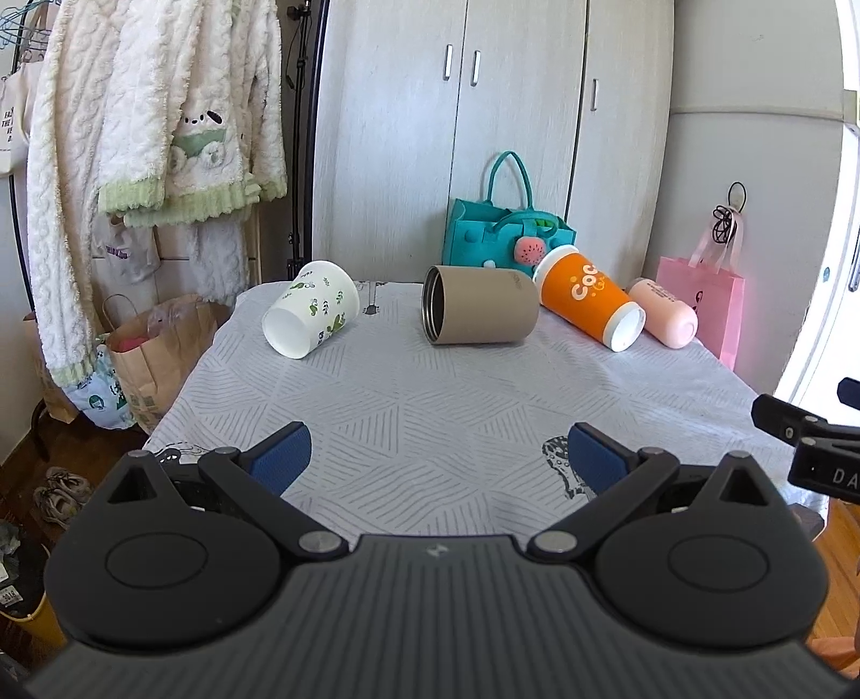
Input: Which side edge of the image, left or right, would the pink bag at <712, 287> reach first if pushed sideways along the shortest route out?
Output: right
Input: If you read the photo like a line of English text, does the pink bag at <712, 287> come before or after the middle?
Output: after
Input: If a reach ended at the tan cup at <467, 304> instead of the white leaf-print paper cup at <321, 299>, which way must the arm go to fix it, right or left?
Output: left
Input: Would it be a mistake to describe the white leaf-print paper cup at <321, 299> as being to the right of the tan cup at <467, 304> in this photo?
Output: yes
